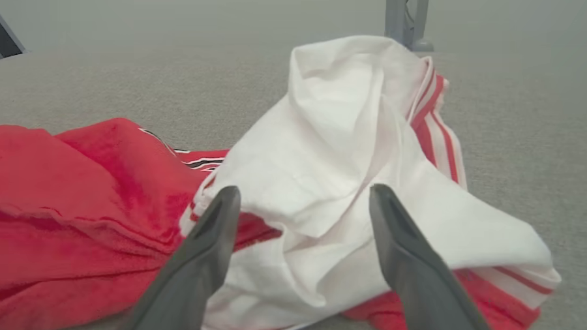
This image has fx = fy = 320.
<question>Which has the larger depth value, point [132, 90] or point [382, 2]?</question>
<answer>point [382, 2]</answer>
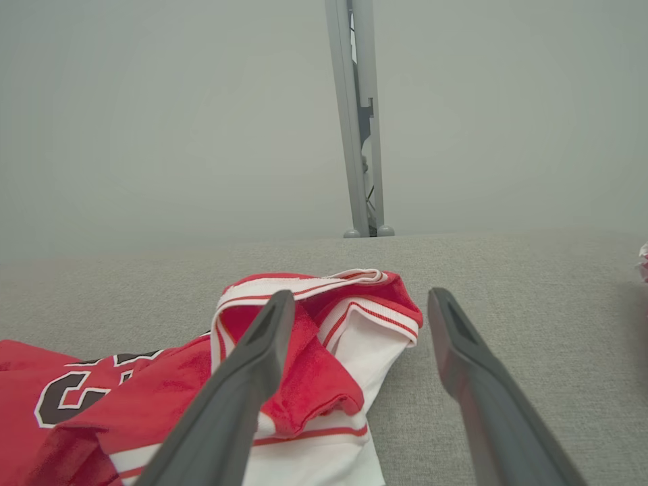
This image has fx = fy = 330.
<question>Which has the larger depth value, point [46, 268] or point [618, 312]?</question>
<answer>point [46, 268]</answer>
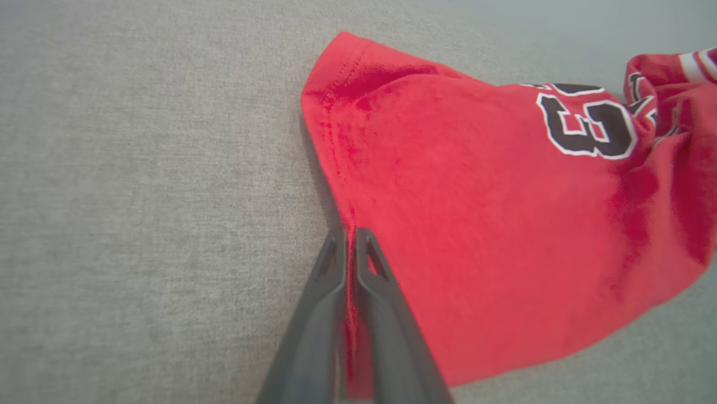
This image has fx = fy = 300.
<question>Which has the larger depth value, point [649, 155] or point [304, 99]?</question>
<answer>point [649, 155]</answer>
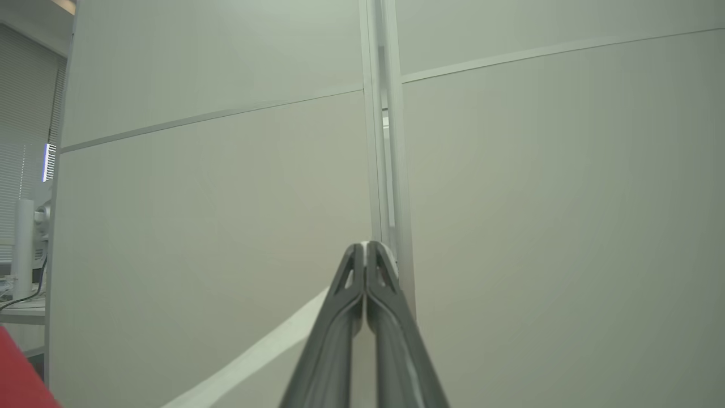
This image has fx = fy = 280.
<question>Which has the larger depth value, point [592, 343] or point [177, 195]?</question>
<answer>point [177, 195]</answer>
